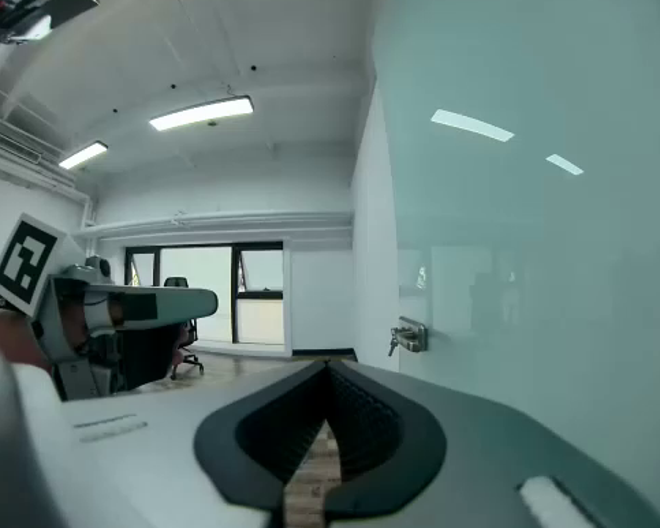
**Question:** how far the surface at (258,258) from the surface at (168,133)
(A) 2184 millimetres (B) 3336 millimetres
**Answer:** A

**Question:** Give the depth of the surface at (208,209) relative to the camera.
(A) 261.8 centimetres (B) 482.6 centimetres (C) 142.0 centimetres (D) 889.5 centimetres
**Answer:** A

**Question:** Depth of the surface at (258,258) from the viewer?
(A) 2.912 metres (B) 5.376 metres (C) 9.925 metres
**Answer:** A

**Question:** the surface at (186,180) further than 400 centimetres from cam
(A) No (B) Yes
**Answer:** A

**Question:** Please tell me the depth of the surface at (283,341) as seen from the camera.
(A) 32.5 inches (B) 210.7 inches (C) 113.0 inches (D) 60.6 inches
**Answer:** C

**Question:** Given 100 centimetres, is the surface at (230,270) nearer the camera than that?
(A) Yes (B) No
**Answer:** B

